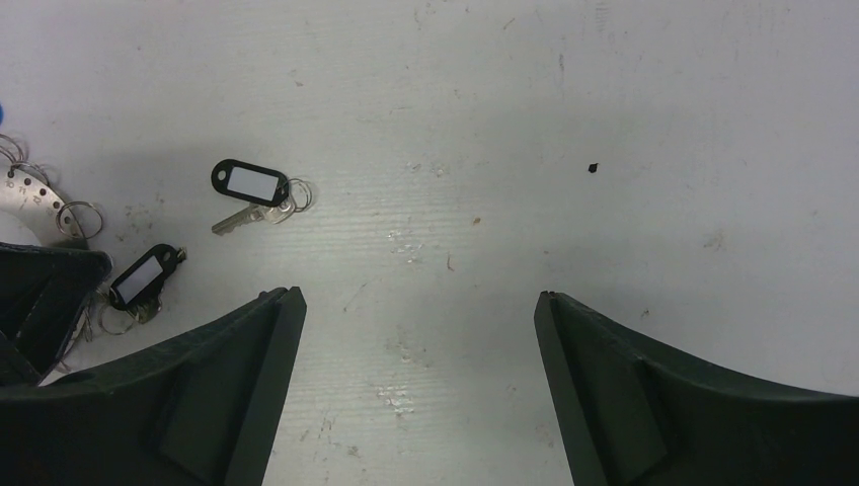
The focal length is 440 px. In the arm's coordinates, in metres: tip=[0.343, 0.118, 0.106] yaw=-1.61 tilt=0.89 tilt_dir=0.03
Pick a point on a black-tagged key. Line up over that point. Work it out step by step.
Black-tagged key: pixel (245, 181)
Going straight down, the gripper lands at: (436, 277)
Error right in the image ≈ -0.111 m
Error up in the image ≈ 0.056 m
Image right, in the arm's axes = (cos(yaw), sin(yaw)) = (cos(-1.61), sin(-1.61)) = (-0.039, -0.999)
Image up, in the arm's axes = (-sin(yaw), cos(yaw)) = (0.999, -0.039)
Move = error right · image right + error up · image up = -0.111 · (-0.039, -0.999) + 0.056 · (0.999, -0.039) = (0.060, 0.109) m
Goal = tip + move = (0.343, 0.118) + (0.060, 0.109) = (0.403, 0.227) m
Distance to move = √(0.060² + 0.109²) = 0.124 m
Lined up to begin with (within 0.02 m)? 0.124 ≥ 0.02, so no
